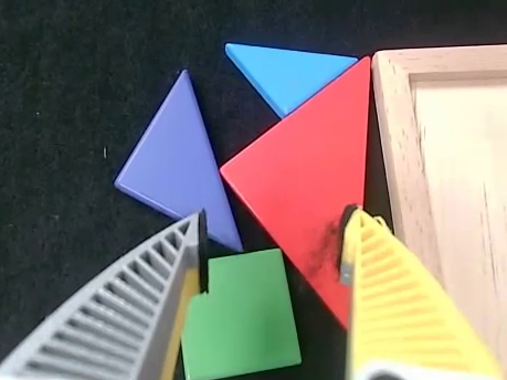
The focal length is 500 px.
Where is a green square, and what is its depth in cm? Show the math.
Location: (239, 317)
Edges: (223, 257), (244, 373)
Size in the image = sqrt((244 - 223)**2 + (373 - 257)**2) = 118 px
Actual size ~ 3.4 cm
Depth = focal length * actual size / size in the image = 500 * 3.4 / 118 = 14.4 cm
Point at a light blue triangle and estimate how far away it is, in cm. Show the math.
Location: (286, 73)
Edges: (284, 116), (291, 49)
Size in the image = sqrt((291 - 284)**2 + (116 - 49)**2) = 67 px
Actual size ~ 2.5 cm
Depth = focal length * actual size / size in the image = 500 * 2.5 / 67 = 18.7 cm
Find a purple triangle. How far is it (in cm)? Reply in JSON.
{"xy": [176, 162], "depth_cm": 16.6}
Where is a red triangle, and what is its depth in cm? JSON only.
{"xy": [305, 173], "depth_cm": 16.6}
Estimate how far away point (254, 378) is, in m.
0.158
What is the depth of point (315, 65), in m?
0.177
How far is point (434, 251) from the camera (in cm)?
16.5
